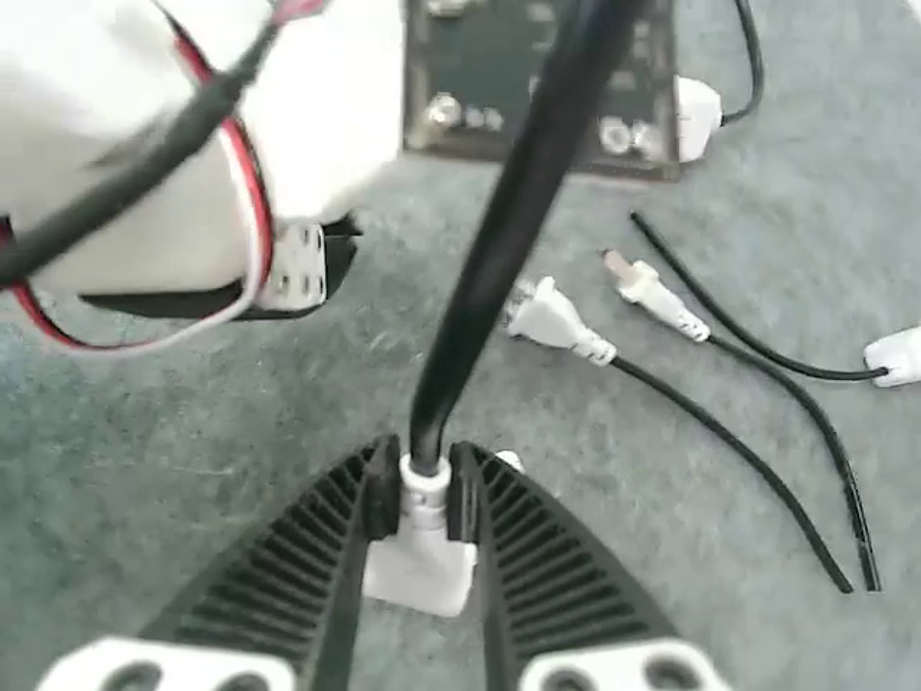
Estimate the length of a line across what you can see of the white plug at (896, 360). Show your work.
Real size ≈ 2.1 cm
Endpoints: (891, 334), (901, 385)
Size in the image = √((901 − 891)² + (385 − 334)²) = 52 px
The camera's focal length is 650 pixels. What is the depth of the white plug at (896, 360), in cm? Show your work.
Distance = focal length × real size / size in the image = 650 × 2.1 / 52 = 26.2 cm
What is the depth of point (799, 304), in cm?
27.4
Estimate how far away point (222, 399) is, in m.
0.209
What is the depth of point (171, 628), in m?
0.079
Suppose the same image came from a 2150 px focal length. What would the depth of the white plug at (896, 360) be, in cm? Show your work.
Distance = focal length × real size / size in the image = 2150 × 2.1 / 52 = 86.8 cm
